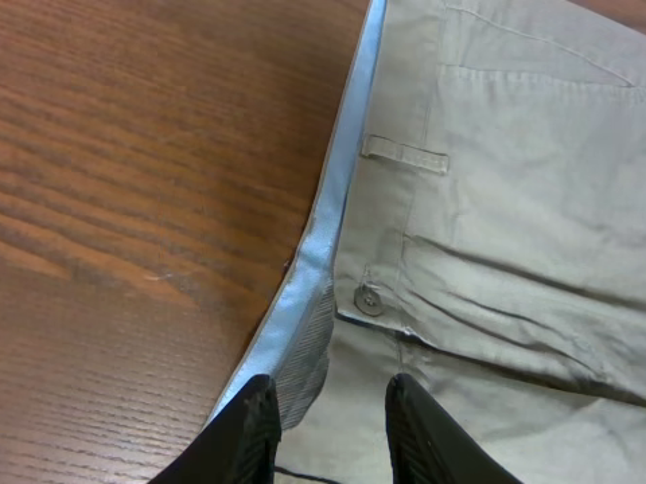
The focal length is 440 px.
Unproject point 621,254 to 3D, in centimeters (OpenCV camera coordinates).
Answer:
(19.0, 0.8, 27.1)

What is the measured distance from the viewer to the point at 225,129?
0.233 meters

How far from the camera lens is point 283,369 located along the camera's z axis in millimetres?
214

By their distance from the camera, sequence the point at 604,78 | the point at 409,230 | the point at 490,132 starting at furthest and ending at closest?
the point at 604,78 → the point at 490,132 → the point at 409,230

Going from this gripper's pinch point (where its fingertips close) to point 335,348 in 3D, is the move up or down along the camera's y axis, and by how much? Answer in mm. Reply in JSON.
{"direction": "down", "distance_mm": 21}

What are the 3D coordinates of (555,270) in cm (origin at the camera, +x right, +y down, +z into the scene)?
(14.0, 1.7, 25.8)

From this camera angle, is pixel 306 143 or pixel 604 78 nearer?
pixel 306 143

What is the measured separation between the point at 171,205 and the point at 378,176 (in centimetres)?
11.1

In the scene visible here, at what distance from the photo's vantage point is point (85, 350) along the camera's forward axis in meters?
0.203

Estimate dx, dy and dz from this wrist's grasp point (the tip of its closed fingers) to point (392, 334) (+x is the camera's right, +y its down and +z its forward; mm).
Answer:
(35, 15, 135)

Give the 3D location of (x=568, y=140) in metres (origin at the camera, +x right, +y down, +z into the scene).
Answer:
(0.158, -0.065, 0.275)

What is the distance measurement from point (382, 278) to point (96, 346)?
143 mm

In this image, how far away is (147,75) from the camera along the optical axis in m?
0.229

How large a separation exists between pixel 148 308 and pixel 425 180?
16.2 centimetres

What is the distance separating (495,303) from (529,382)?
0.049 metres

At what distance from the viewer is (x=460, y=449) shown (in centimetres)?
6.3

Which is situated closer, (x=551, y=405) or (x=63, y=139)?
(x=63, y=139)

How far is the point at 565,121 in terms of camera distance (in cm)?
27.8

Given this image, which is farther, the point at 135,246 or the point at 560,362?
the point at 560,362

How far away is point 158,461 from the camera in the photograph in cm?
20.1

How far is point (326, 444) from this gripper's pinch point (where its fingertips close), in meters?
0.136

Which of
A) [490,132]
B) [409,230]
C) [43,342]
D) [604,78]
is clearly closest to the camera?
[43,342]

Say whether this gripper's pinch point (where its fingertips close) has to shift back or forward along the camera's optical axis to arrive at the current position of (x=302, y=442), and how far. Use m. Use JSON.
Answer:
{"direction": "forward", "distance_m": 0.117}

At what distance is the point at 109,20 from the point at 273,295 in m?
0.167

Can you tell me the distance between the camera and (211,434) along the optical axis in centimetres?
6.6

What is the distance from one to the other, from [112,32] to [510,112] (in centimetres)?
23.4

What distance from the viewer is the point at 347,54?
10.05 inches
